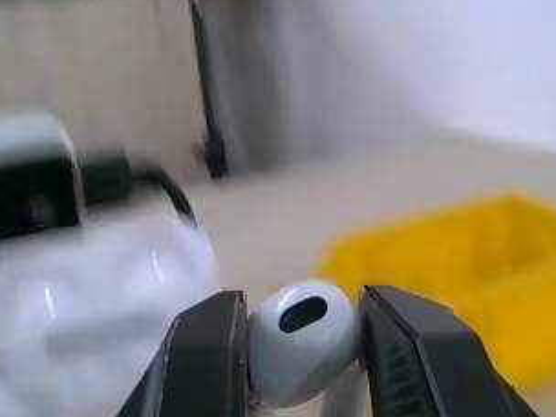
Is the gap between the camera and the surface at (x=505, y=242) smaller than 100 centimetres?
Yep

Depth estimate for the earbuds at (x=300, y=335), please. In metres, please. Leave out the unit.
0.093

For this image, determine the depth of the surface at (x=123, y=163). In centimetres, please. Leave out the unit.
25.7

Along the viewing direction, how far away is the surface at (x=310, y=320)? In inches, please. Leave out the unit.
3.7

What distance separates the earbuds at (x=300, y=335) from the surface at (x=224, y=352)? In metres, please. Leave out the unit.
0.020

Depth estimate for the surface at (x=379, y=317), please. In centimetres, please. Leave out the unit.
8.9

